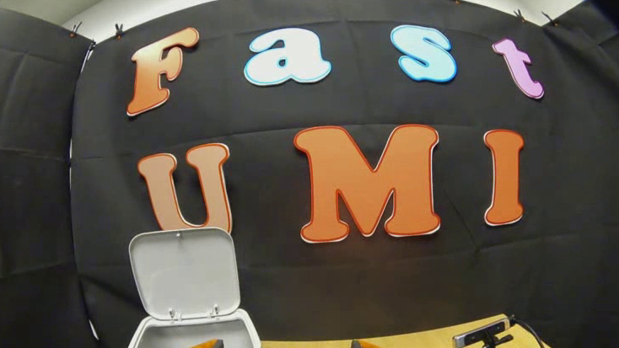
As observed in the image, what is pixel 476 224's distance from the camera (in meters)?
0.654

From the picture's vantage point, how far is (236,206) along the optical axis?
0.723 meters

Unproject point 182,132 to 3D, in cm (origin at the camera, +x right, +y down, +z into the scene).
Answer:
(-38.4, -15.7, 76.0)

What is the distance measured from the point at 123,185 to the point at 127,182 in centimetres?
2.0

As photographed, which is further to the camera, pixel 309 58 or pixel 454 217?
pixel 309 58

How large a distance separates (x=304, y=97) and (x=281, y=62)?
0.167m

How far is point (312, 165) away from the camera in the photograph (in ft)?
2.265

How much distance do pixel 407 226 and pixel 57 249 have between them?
1.100m

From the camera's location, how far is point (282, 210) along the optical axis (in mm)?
707

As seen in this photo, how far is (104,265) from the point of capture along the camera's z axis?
0.671 metres

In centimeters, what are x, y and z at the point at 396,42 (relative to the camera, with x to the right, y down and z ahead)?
(27.0, -46.5, 70.7)

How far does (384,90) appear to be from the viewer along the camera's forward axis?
700 millimetres

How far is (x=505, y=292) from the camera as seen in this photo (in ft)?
2.105

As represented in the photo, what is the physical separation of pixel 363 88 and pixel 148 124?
69.4 cm

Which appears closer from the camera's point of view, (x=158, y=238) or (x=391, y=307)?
(x=158, y=238)

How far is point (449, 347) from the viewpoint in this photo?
22.42 inches

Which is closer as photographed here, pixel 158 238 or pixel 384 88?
pixel 158 238

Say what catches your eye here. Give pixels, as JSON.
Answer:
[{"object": "stand", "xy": [488, 345]}]
